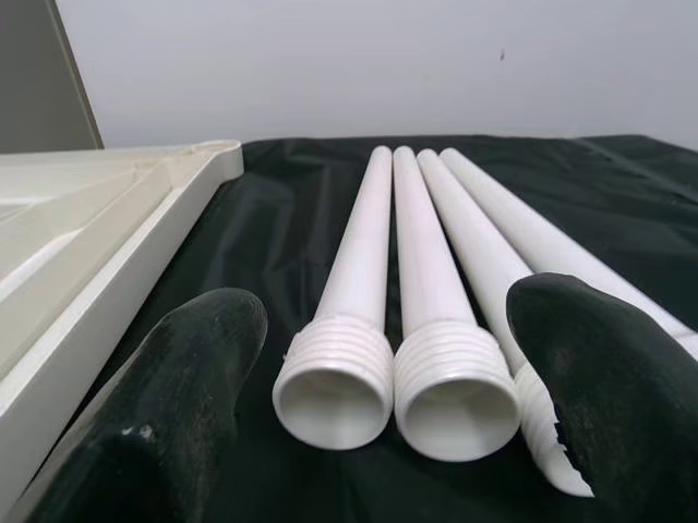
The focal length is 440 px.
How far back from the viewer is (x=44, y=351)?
18.0cm

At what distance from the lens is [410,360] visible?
165 mm

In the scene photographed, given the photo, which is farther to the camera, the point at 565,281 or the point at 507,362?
the point at 507,362

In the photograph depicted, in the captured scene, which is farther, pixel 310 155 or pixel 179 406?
pixel 310 155

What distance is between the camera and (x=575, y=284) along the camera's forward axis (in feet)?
0.278

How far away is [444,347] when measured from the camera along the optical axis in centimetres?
16.2

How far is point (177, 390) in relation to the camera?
0.062 meters

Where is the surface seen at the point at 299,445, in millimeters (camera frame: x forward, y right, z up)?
(167, -19, -71)

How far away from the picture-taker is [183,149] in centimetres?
48.3

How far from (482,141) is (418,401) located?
0.489 metres

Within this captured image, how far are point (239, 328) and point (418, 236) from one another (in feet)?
0.628

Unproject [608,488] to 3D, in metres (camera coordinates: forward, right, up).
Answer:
(0.067, 0.039, -0.035)

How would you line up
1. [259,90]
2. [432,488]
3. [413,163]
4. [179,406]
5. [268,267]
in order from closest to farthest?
[179,406], [432,488], [268,267], [413,163], [259,90]

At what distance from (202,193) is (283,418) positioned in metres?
0.275

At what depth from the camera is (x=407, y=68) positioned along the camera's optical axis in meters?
0.576

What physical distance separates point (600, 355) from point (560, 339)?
11 millimetres

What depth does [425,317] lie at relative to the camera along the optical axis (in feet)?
0.609

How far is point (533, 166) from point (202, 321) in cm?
49.6

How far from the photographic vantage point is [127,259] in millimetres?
254

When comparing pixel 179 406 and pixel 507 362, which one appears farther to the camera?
pixel 507 362

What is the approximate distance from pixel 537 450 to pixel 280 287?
0.592ft

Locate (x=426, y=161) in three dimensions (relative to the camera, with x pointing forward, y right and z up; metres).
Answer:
(0.430, 0.076, 0.092)

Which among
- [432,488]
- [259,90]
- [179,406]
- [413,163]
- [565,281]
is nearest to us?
[179,406]
